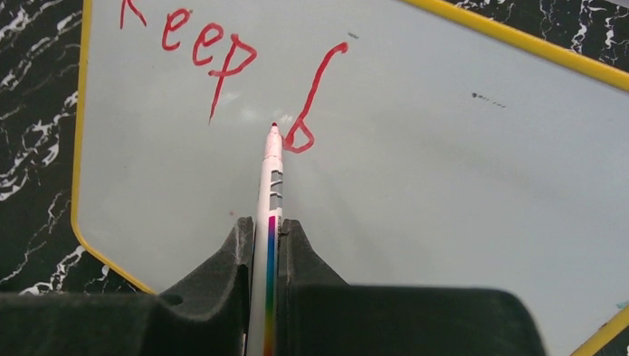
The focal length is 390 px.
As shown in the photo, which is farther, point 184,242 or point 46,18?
point 46,18

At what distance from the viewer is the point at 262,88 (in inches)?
8.67

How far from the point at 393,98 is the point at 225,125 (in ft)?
0.332

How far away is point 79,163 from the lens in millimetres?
295

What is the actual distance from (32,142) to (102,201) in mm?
181

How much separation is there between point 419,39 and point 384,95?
30 mm

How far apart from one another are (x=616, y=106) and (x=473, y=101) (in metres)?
0.054

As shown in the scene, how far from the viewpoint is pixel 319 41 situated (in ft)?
0.659

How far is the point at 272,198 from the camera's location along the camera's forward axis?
15.4cm

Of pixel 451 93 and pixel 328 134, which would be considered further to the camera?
pixel 328 134

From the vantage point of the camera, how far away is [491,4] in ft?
1.767

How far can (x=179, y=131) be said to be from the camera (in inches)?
9.86

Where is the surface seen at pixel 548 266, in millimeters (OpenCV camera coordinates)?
(114, 43, 196)

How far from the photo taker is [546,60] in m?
0.169

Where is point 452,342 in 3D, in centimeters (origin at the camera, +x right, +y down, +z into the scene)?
(1.1, 1.3, 3.2)

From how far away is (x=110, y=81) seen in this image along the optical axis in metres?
0.257

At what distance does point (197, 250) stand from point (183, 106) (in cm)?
10.3

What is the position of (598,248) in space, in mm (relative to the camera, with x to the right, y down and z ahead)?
(130, 32, 186)

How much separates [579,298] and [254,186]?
0.592 ft

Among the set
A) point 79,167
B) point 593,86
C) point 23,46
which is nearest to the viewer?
point 593,86

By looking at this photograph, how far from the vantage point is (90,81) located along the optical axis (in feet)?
0.868

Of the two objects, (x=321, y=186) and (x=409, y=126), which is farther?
(x=321, y=186)

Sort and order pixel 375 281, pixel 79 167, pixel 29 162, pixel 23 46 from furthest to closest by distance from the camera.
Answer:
pixel 23 46
pixel 29 162
pixel 79 167
pixel 375 281
